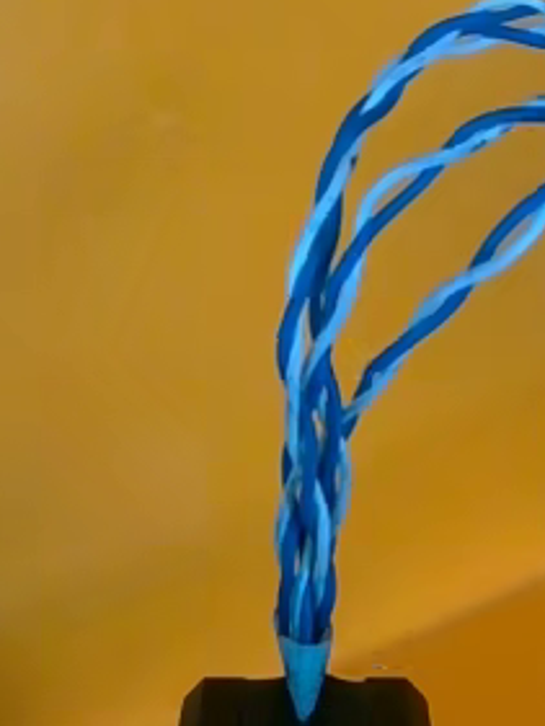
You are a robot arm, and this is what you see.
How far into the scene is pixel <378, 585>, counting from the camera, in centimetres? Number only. 22.3
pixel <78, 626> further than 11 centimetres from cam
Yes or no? Yes.
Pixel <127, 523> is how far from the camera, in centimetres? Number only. 21.1
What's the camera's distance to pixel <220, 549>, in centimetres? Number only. 21.6
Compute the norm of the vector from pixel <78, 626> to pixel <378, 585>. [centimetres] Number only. 6.3
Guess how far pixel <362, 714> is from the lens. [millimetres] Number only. 103
